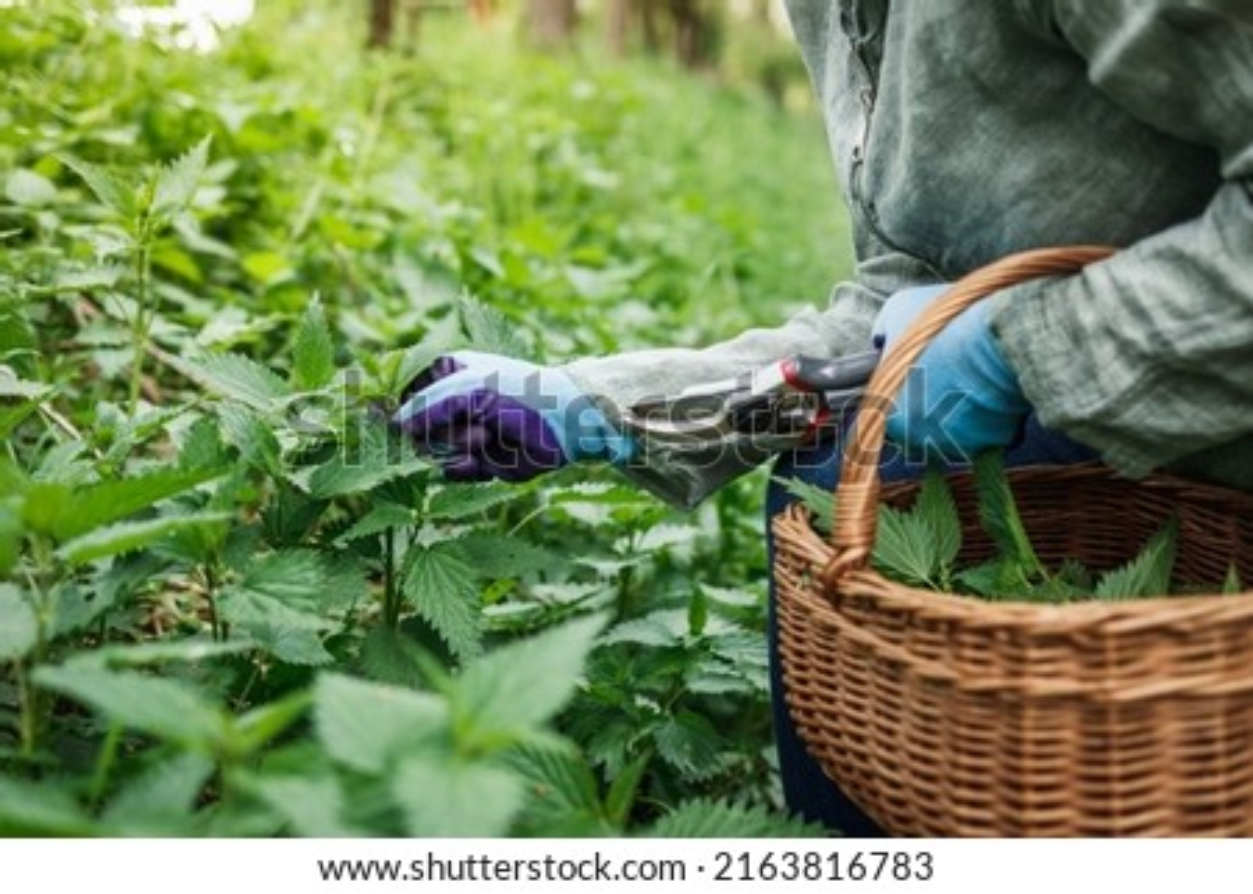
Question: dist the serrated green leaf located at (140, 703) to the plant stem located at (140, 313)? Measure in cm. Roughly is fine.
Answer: ~54 cm

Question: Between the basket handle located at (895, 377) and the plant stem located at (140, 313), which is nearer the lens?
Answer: the basket handle

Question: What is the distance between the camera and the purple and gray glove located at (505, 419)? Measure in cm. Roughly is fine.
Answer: ~141 cm

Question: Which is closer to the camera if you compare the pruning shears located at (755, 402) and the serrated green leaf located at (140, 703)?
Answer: the serrated green leaf

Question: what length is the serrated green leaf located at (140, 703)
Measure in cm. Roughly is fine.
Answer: ~10 cm

